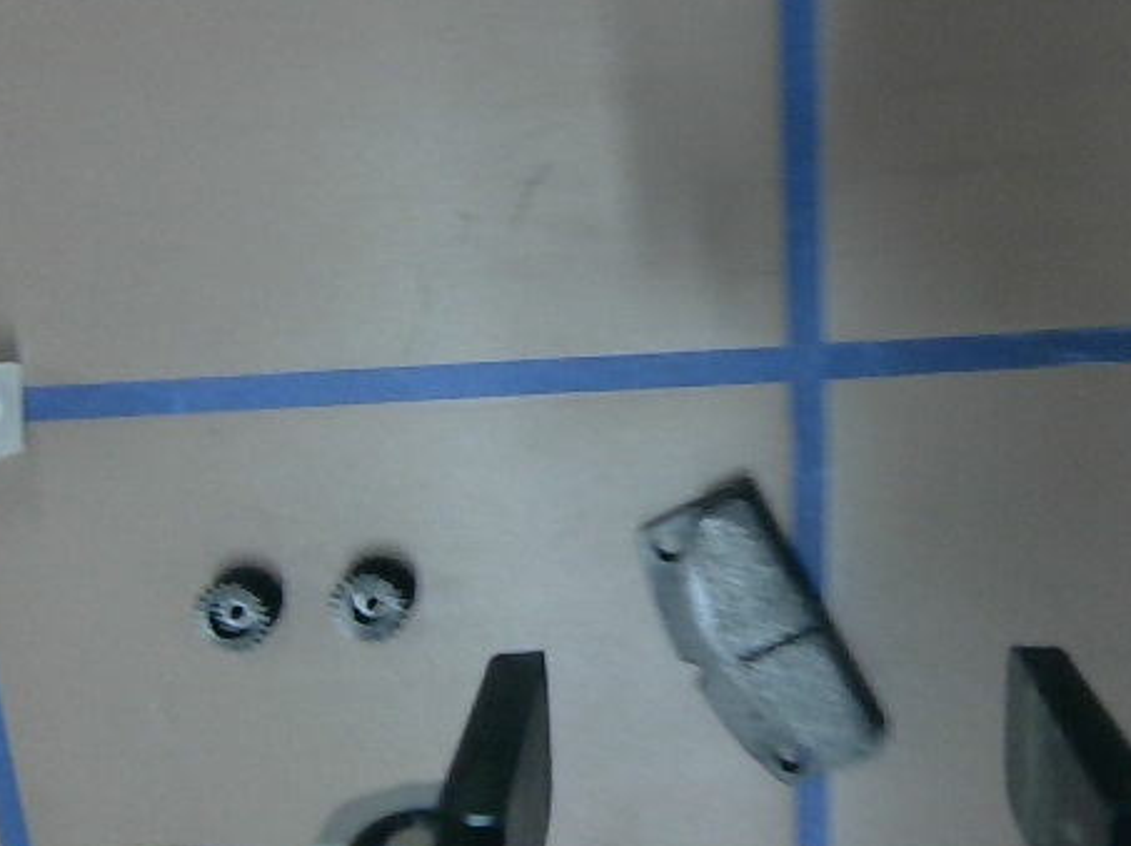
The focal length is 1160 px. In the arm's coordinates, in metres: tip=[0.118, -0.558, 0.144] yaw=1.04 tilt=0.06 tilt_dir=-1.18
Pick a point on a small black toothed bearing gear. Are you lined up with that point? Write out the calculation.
Small black toothed bearing gear: at (238, 607)
Where the gripper would land: (756, 413)
Gap right in the picture ~ -0.145 m
Gap up in the picture ~ -0.055 m
Picture right, in the arm's axes = (cos(yaw), sin(yaw)) = (cos(1.04), sin(1.04)) = (0.506, 0.862)
Picture up, in the arm's axes = (-sin(yaw), cos(yaw)) = (-0.862, 0.506)
Move = gap right * picture right + gap up * picture up = -0.145 * (0.506, 0.862) + (-0.055) * (-0.862, 0.506) = (-0.026, -0.153) m
Target = tip + move = (0.118, -0.558) + (-0.026, -0.153) = (0.092, -0.711) m
Distance to move = sqrt((-0.026)**2 + (-0.153)**2) = 0.155 m
Lined up (within 0.02 m)? 0.155 >= 0.02, so no
